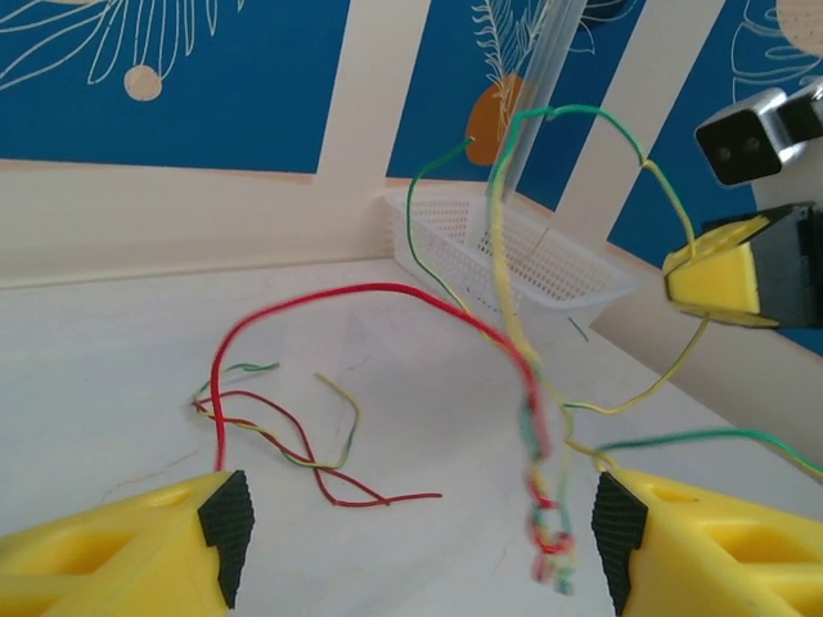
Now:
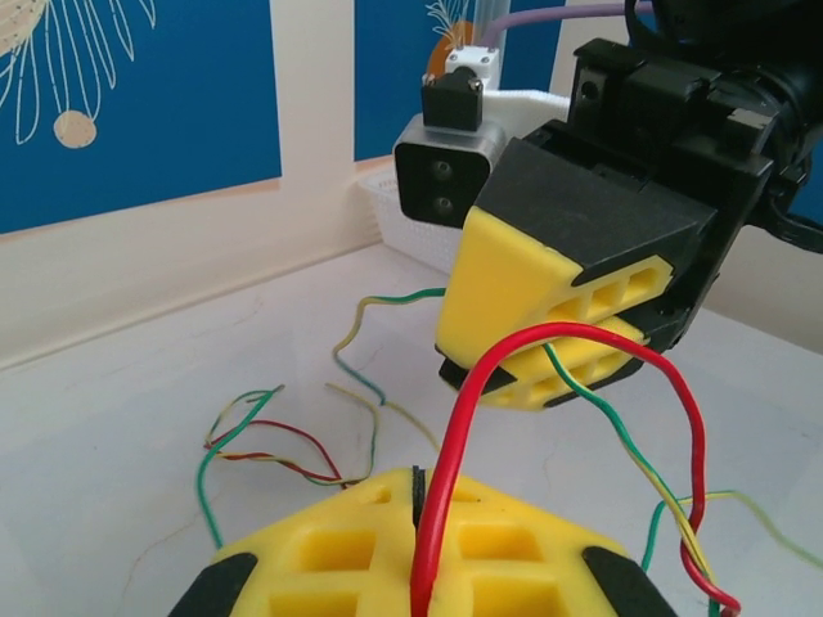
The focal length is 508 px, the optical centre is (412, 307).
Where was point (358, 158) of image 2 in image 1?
[389, 174]
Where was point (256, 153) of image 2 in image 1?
[298, 146]
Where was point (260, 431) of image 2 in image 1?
[247, 401]
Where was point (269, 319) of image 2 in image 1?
[273, 302]
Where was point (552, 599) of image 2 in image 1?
on the gripper
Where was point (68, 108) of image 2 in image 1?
[143, 63]
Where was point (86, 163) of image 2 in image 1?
[144, 116]
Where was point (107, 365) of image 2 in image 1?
[111, 308]
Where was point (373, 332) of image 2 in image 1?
[368, 337]
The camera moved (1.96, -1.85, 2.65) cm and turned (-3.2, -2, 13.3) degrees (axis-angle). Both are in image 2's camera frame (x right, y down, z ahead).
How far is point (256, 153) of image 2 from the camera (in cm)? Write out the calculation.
Same point in image 1: (298, 146)
Lens distortion: small
Corrected for the turn = (298, 146) rotated by (3.2, 2, -13.3) degrees = (277, 145)
Disparity in x = 277 - 256 = 21 px
Pixels from centre = 277 - 412 = -135 px
Depth = (focal length * move right - pixels from centre * move ahead) / disparity = (508 * 1.96 - (-135) * 2.65) / 21 = (995.68 - (-357.75)) / 21 = 1353.43 / 21 = 64.4 cm
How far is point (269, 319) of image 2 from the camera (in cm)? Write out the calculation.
Same point in image 1: (273, 302)
Lens distortion: small
Corrected for the turn = (273, 302) rotated by (3.2, 2, -13.3) degrees = (291, 304)
Disparity in x = 291 - 269 = 22 px
Pixels from centre = 291 - 412 = -121 px
Depth = (focal length * move right - pixels from centre * move ahead) / disparity = (508 * 1.96 - (-121) * 2.65) / 22 = (995.68 - (-320.65)) / 22 = 1316.33 / 22 = 59.8 cm
